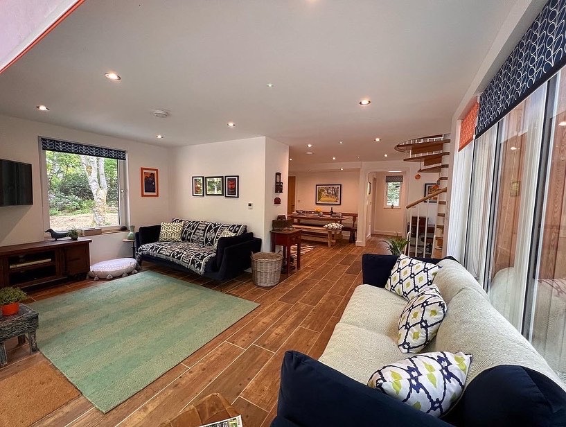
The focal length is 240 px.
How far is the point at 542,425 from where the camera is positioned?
55 cm

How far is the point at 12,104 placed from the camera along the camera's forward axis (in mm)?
2820

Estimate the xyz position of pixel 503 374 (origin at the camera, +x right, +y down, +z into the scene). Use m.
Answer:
(0.67, 0.49, 0.72)

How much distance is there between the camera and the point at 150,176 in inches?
203

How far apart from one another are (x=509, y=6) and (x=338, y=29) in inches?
34.8

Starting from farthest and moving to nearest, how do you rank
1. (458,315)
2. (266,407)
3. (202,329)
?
(202,329), (266,407), (458,315)

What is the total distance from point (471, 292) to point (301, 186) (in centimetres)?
801

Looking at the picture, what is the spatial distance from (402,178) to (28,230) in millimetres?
9294

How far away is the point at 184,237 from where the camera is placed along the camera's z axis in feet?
15.7

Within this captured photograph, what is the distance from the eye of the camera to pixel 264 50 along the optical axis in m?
1.68

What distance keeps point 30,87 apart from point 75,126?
162 cm

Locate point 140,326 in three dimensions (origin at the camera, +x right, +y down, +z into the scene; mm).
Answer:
(-1505, 1200, 2500)

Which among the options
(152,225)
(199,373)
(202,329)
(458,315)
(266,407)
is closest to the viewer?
(458,315)

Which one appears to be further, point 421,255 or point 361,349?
point 421,255

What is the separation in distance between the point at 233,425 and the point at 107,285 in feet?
11.9

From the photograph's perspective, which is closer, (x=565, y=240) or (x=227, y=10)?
(x=565, y=240)

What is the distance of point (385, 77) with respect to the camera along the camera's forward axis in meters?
2.05

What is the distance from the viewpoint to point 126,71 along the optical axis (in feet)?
6.62

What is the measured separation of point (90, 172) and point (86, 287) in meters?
2.12

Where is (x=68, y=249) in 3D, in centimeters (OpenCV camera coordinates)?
(-330, 56, 363)

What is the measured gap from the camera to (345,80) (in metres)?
2.10

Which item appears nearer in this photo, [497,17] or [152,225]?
[497,17]

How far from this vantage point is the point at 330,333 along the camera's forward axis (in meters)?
2.46
